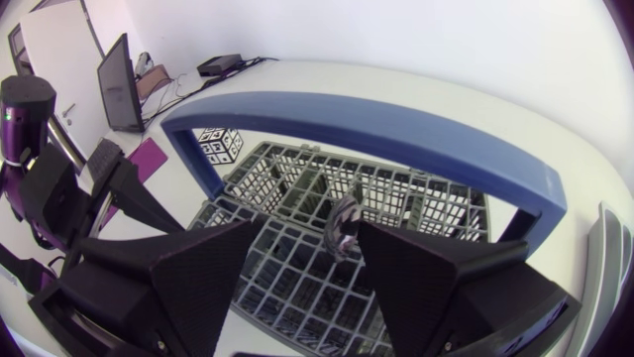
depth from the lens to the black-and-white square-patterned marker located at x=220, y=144 15.0 in.
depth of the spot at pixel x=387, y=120 2.4 in.
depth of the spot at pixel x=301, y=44 27.4 in.
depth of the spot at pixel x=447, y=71 18.2 in.
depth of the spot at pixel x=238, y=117 3.3 in.
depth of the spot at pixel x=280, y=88 23.6 in.
